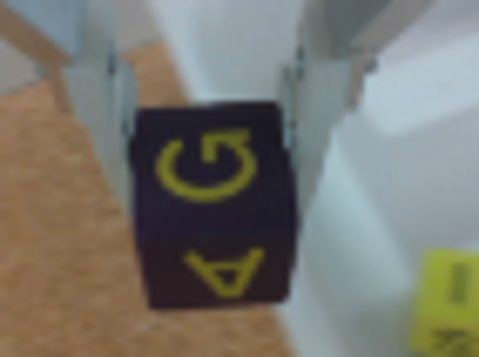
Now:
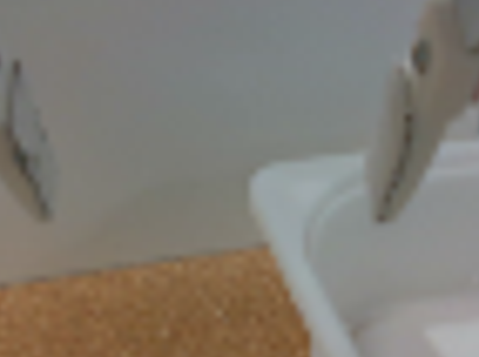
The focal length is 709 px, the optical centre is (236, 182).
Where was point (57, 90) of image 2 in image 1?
out of view
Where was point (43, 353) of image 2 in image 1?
[2, 166]
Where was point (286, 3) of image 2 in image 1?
out of view
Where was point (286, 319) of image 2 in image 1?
hidden
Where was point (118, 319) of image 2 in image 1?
[65, 123]
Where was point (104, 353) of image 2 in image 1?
[57, 157]
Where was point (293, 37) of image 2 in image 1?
out of view
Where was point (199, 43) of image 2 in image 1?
out of view
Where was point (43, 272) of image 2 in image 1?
out of view
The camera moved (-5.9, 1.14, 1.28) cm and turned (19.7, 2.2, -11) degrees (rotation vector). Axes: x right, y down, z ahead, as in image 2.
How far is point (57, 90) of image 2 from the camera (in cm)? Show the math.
Same point in image 1: out of view, so can't triangulate
Depth by eye ≈ 38.4 cm
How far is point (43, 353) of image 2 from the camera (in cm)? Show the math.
Same point in image 1: (2, 166)
Lens distortion: small
With the camera's turn undone = (2, 166) rotated by (-19.7, -2.2, 11) degrees = (-56, 367)
Shift in x = -56 - 43 = -99 px
Pixels from centre = -56 - 236 = -292 px
Depth = (focal length * move right - pixels from centre * move ahead) / shift = (709 * (-5.9) - (-292) * 1.28) / (-99) = (-4183.1 - (-373.76)) / (-99) = -3809.34 / (-99) = 38.5 cm
